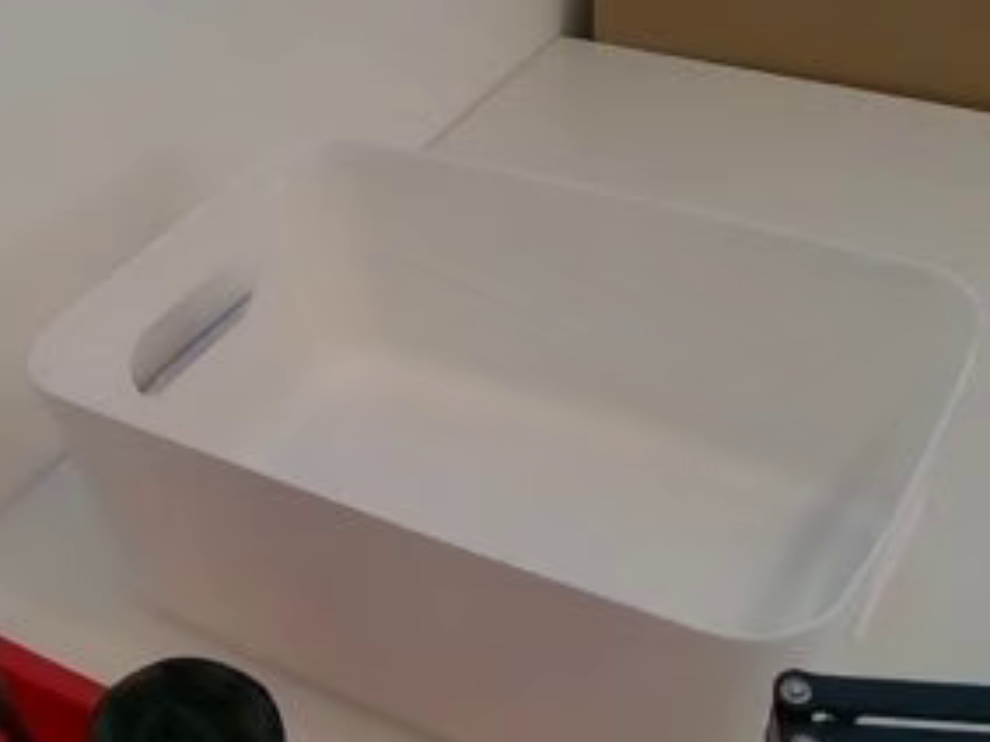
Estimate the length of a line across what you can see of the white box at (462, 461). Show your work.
Real size ≈ 21.6 cm
Edge pixels: (371, 705), (566, 188)
Size in the image = sqrt((566 - 371)^2 + (705 - 188)^2) = 553 px
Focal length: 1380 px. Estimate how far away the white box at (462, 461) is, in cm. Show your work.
Depth = focal length * real size / size in the image = 1380 * 21.6 / 553 = 53.9 cm
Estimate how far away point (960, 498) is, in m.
0.563
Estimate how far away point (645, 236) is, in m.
0.538
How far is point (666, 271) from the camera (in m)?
0.543
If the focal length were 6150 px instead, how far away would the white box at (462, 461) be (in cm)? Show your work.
Depth = focal length * real size / size in the image = 6150 * 21.6 / 553 = 240.2 cm
